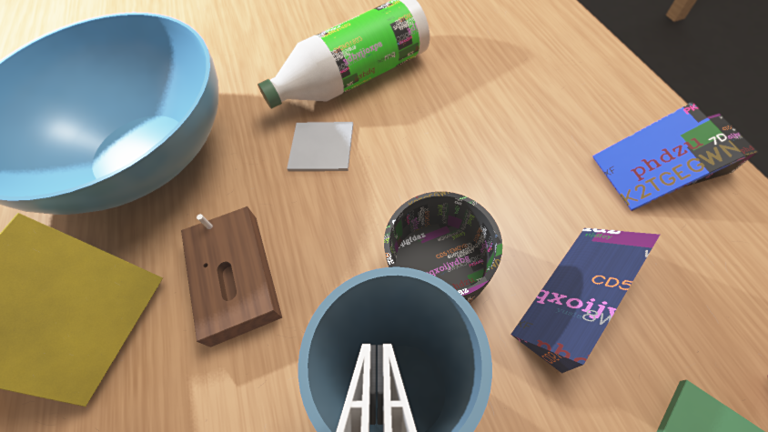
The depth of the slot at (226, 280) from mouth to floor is 1 cm.
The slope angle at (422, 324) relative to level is 88 deg.
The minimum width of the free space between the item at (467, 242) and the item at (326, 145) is 10 cm.
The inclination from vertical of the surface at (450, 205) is 3 deg.
